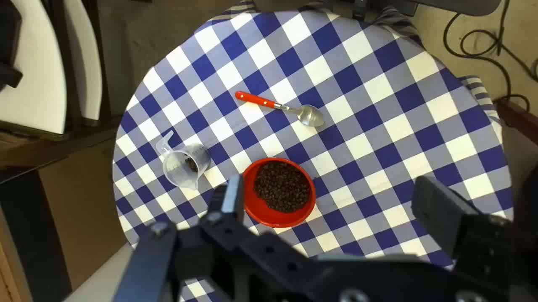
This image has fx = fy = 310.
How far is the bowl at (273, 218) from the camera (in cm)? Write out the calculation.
Physical span ≈ 15.2 cm
Opposite edges: (277, 157), (281, 227)
Span in pixels = √((281 − 277)² + (227 − 157)²) = 70 px
Distance = focal length × physical span / span in pixels = 310 × 15.2 / 70 = 67.3 cm
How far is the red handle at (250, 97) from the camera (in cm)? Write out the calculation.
Physical span ≈ 8.5 cm
Opposite edges: (235, 93), (273, 105)
Span in pixels = √((273 − 235)² + (105 − 93)²) = 40 px
Distance = focal length × physical span / span in pixels = 310 × 8.5 / 40 = 65.9 cm
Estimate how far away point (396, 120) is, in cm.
60.1
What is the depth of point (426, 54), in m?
0.552
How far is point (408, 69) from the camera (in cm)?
56.7
